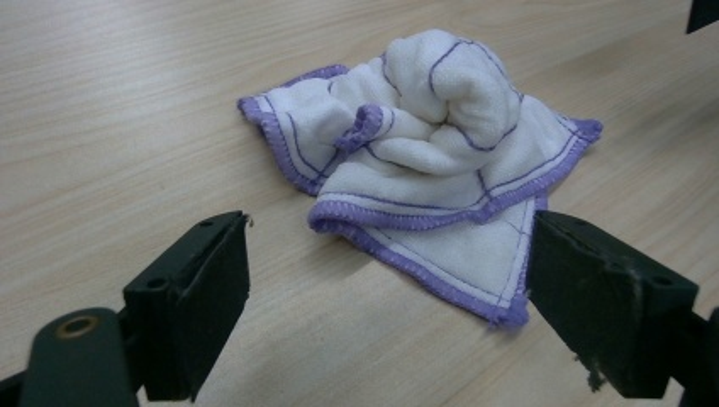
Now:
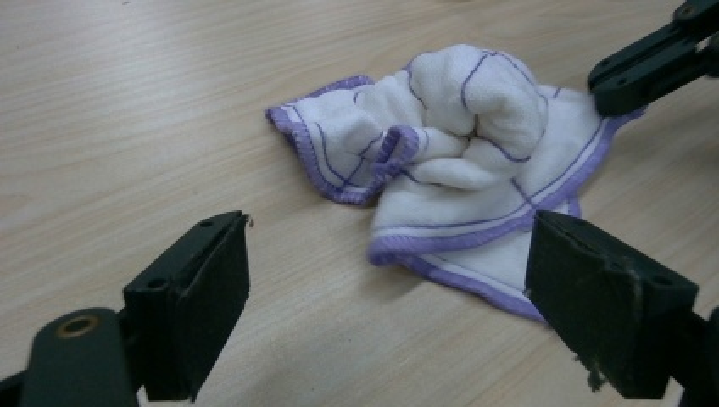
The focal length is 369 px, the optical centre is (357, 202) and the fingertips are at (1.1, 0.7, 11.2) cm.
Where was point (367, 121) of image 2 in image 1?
[341, 110]
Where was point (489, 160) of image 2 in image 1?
[451, 145]
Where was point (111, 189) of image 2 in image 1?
[71, 184]
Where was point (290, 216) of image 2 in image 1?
[262, 210]
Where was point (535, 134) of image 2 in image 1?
[500, 123]
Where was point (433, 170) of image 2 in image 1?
[393, 147]
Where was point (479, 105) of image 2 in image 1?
[446, 90]
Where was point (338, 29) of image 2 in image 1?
[316, 18]
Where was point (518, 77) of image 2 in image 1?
[491, 67]
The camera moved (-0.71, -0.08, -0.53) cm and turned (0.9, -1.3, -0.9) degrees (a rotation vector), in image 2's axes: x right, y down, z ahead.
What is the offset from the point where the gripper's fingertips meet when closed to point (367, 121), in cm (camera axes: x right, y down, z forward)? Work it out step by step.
In image 1: (341, 110)
Lens distortion: small
Corrected for the turn = (341, 110) rotated by (-0.9, 1.3, 0.9) degrees = (351, 116)
Parallax in x = 351 − 367 = -16 px
Pixels from centre = 351 − 357 = -6 px
Depth = (focal length × move right − pixels from centre × move ahead) / parallax = (369 × (-0.71) − (-6) × (-0.53)) / (-16) = (-261.99 − 3.18) / (-16) = -265.17 / (-16) = 16.6 cm
Right of the camera = (x − centre x) × depth / focal length = (367 − 357) × 16.6 / 369 = 0.4 cm
Down from the camera = (y − centre y) × depth / focal length = (121 − 202) × 16.6 / 369 = -3.6 cm
Offset = (right, down, depth) − fingertips = (0.4, -3.6, 16.6) − (1.1, 0.7, 11.2) = (-0.7, -4.3, 5.4) cm
Between the fingers? no
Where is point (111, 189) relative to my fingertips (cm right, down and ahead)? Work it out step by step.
In image 1: (71, 184)
Lens distortion: small
Corrected for the turn = (71, 184) rotated by (-0.9, 1.3, 0.9) degrees = (85, 186)
Parallax in x = 85 − 111 = -26 px
Pixels from centre = 85 − 357 = -272 px
Depth = (focal length × move right − pixels from centre × move ahead) / parallax = (369 × (-0.71) − (-272) × (-0.53)) / (-26) = (-261.99 − 144.16) / (-26) = -406.15 / (-26) = 15.6 cm
Right of the camera ≈ -10.6 cm
Down from the camera ≈ -0.6 cm
Offset = (right, down, depth) − fingertips = (-10.6, -0.6, 15.6) − (1.1, 0.7, 11.2) = (-11.7, -1.3, 4.4) cm
Between the fingers? no
